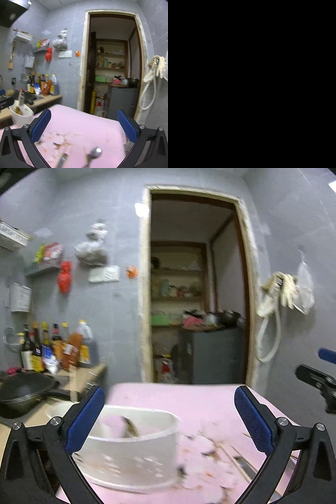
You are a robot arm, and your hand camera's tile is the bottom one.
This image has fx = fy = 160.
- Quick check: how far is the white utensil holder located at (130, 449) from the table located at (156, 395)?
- approx. 34.3 cm
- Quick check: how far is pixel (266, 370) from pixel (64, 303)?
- approx. 139.5 cm
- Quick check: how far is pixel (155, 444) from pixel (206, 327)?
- approx. 131.0 cm
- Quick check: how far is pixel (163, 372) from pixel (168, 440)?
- approx. 174.1 cm
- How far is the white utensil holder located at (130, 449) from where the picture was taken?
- approx. 12.9 cm
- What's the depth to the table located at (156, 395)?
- approx. 46.6 cm
